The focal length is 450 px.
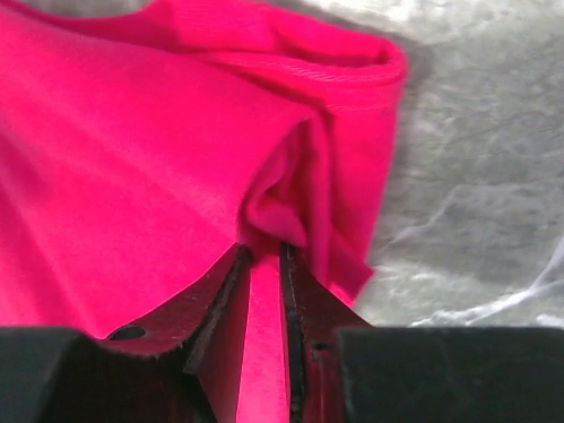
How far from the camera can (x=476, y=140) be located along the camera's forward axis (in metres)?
0.115

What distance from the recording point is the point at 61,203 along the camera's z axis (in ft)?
0.579

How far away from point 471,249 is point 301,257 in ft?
0.169

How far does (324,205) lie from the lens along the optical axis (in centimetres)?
13.0

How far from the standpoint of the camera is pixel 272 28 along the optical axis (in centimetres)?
11.8

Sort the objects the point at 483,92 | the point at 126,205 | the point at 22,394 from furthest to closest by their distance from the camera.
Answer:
the point at 126,205, the point at 483,92, the point at 22,394

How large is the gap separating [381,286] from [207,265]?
62 mm

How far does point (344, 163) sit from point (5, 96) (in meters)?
0.115

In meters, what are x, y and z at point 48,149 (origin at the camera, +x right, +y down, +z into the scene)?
(-0.084, -0.022, 0.157)

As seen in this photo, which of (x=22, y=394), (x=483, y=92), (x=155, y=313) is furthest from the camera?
(x=483, y=92)

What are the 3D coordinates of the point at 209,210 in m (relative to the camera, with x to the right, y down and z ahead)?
(-0.021, 0.000, 0.131)

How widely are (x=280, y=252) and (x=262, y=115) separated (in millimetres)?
40

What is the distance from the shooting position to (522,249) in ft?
0.410

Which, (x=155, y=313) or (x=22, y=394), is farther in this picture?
(x=155, y=313)

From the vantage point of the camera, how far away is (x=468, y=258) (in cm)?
13.4

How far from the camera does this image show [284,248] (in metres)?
0.135

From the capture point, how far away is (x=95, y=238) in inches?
6.99

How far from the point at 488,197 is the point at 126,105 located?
0.107m

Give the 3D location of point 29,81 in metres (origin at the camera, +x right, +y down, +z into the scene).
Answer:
(-0.080, -0.041, 0.138)

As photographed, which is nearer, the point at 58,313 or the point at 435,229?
the point at 435,229

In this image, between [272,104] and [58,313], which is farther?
[58,313]

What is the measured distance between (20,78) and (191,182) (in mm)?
67

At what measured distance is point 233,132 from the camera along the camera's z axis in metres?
0.123
